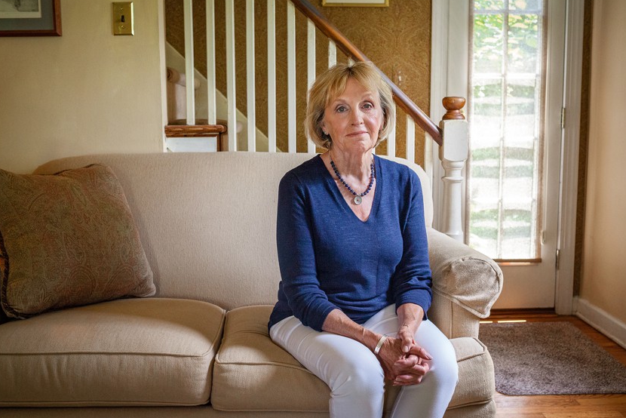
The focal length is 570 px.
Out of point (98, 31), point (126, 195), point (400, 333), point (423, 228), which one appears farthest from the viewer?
point (98, 31)

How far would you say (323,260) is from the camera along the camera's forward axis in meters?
1.50

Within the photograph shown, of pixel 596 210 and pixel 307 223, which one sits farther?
pixel 596 210

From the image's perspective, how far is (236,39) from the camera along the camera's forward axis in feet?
10.9

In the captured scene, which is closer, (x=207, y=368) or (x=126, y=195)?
(x=207, y=368)

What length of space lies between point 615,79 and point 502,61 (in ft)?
1.98

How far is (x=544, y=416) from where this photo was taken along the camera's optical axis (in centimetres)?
204

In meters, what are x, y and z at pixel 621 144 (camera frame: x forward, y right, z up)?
(2.80, 1.53, 0.32)

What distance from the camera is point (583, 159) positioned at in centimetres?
322

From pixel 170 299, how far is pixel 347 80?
2.99ft

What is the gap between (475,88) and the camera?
325 centimetres

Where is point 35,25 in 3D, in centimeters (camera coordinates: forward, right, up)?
(236, -115, 76)

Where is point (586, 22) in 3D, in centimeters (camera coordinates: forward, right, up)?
(314, 152, 104)

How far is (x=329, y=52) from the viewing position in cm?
238

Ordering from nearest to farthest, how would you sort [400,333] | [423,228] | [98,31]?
[400,333]
[423,228]
[98,31]

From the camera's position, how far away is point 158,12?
2.42 m

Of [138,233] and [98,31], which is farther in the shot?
[98,31]

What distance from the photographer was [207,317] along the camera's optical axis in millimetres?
1694

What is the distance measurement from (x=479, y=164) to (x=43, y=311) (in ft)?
8.08

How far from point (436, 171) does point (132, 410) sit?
2.33 m

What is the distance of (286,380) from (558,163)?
2.49 metres

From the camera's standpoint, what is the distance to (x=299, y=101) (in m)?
3.38

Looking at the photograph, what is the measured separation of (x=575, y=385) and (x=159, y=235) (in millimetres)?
1730
